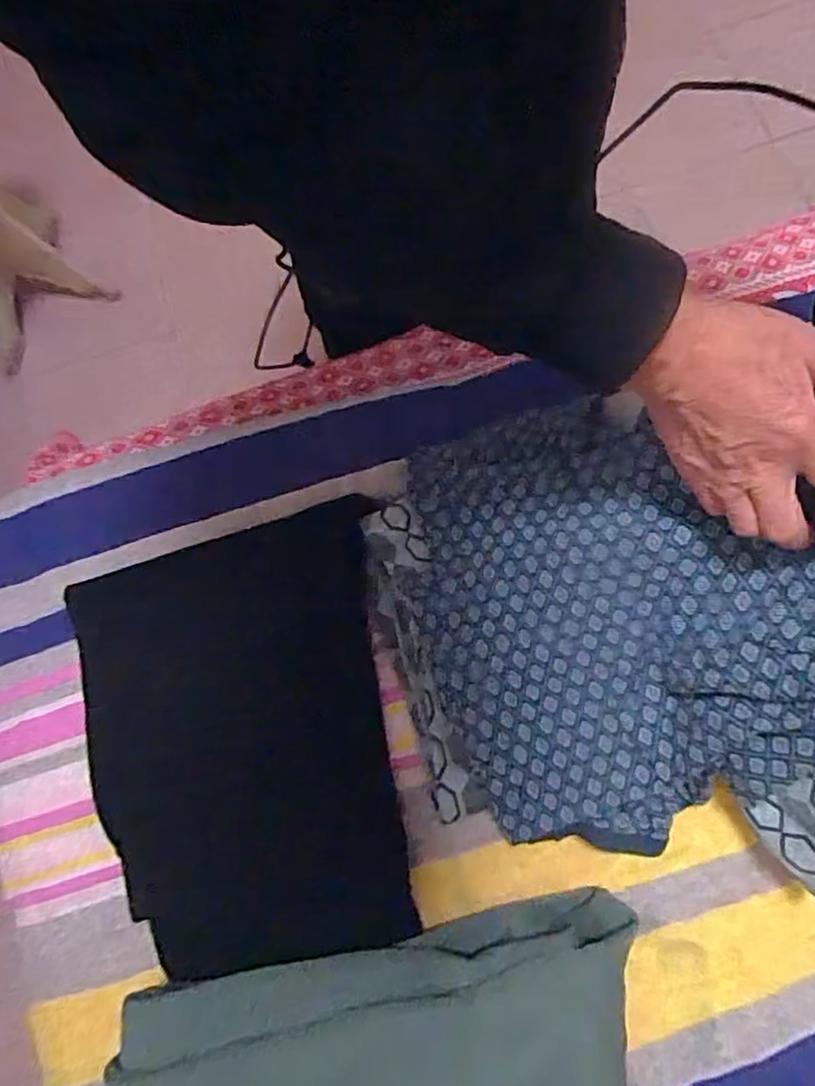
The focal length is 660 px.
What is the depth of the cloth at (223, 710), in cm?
53.5
